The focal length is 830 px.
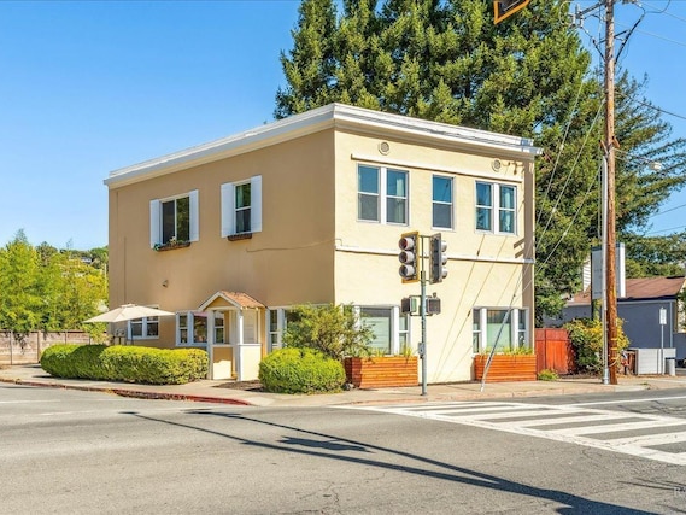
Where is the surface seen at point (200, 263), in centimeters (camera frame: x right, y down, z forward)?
(-458, 19, 2681)

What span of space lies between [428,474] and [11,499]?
436 centimetres

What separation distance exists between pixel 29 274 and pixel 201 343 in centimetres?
1885

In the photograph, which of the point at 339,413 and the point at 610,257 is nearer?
the point at 339,413

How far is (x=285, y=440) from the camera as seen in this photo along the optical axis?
11.8m

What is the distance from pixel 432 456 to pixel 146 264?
20.6 m

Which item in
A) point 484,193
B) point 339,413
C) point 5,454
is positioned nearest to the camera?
point 5,454

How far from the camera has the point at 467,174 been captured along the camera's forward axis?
81.3 feet

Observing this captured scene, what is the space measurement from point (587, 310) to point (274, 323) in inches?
1087

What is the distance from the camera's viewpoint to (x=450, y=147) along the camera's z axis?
24.5 m

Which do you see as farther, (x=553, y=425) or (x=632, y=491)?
(x=553, y=425)

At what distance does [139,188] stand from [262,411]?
15.7 meters

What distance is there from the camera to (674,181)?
49.0 meters

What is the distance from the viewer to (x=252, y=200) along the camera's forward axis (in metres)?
24.8

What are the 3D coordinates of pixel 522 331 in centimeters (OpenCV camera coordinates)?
(562, 230, 2608)

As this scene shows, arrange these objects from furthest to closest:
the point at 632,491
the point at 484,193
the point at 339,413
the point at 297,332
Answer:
the point at 484,193 → the point at 297,332 → the point at 339,413 → the point at 632,491

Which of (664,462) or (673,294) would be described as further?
(673,294)

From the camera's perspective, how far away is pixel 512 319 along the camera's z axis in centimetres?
2583

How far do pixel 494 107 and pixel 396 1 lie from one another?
7408mm

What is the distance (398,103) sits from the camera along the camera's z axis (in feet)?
111

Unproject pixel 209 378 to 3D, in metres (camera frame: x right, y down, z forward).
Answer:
(-3.94, 3.55, 24.53)

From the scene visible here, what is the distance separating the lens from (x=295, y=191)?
23.5 metres

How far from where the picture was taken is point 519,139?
2605cm
